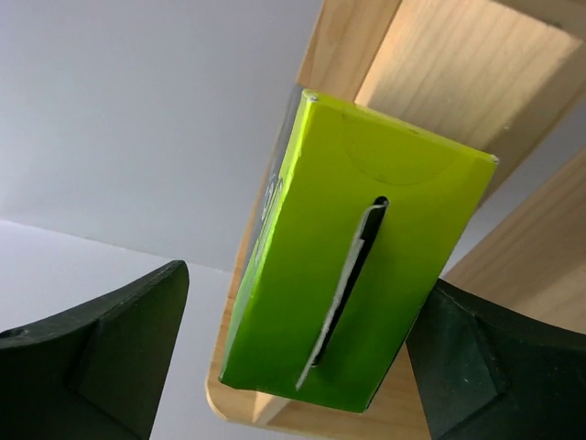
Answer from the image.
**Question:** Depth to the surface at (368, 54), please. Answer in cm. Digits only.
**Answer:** 27

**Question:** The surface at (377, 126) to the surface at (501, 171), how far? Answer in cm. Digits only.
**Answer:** 6

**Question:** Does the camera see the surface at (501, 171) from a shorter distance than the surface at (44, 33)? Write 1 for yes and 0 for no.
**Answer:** 1

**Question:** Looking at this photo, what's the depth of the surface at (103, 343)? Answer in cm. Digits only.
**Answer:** 8

